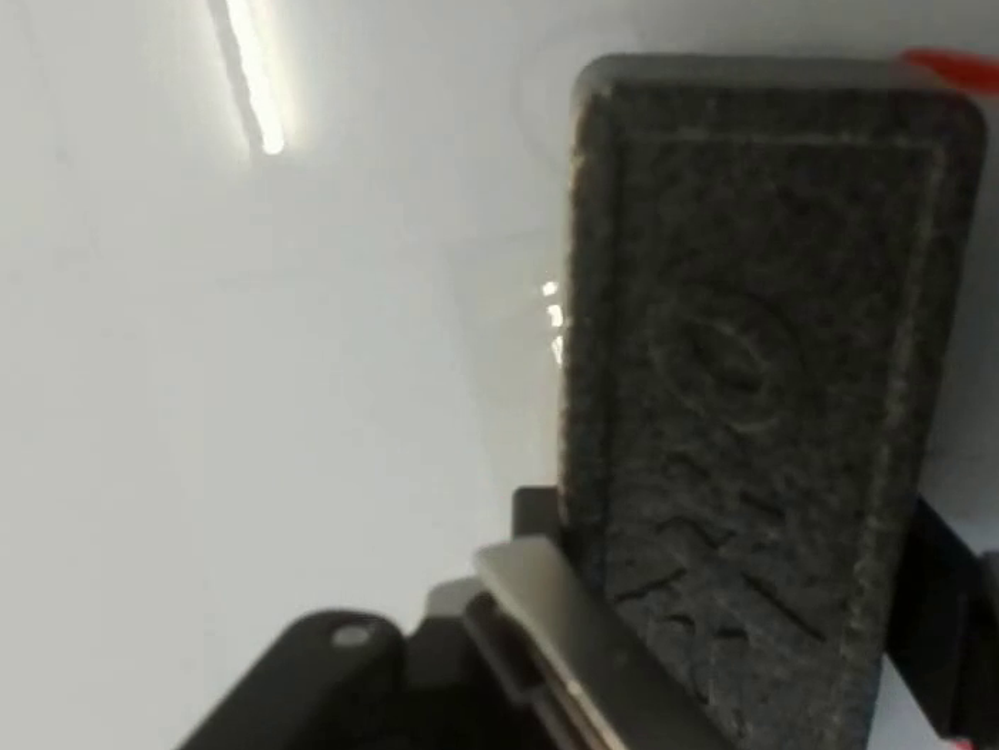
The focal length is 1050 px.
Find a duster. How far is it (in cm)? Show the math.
Pixel: (764, 283)
Edges: (563, 404), (928, 431)
Span in the image = sqrt((928 - 563)^2 + (431 - 404)^2) = 366 px
Physical span: about 4.9 cm
Depth = focal length * physical span / span in the image = 1050 * 4.9 / 366 = 14.1 cm
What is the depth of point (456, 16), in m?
0.164
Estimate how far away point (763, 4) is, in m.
0.154
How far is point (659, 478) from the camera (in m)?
0.146
